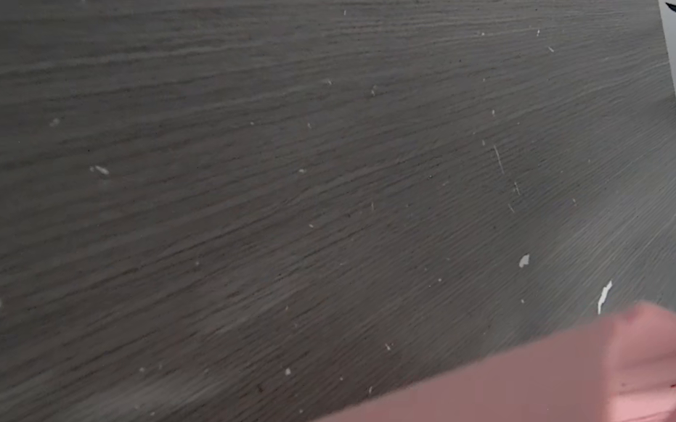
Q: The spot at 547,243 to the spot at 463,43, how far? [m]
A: approximately 0.126 meters
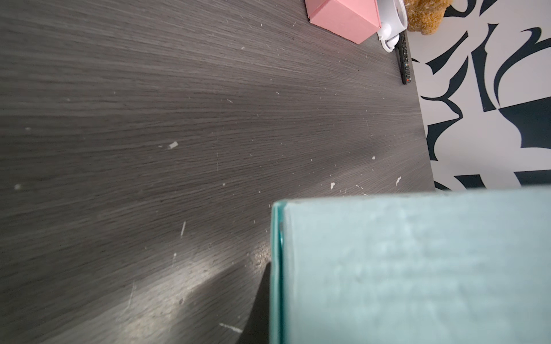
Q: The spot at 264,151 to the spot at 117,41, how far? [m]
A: approximately 0.129 meters
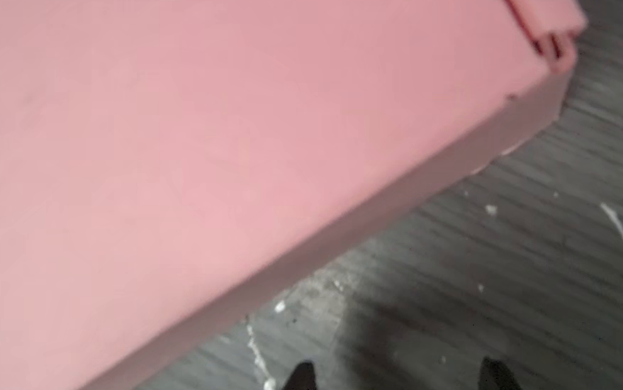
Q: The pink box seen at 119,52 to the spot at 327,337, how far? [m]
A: approximately 0.072 meters
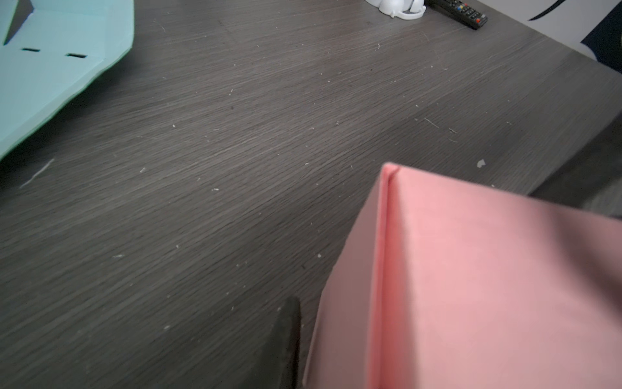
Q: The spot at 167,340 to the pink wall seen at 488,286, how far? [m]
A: approximately 0.135 meters
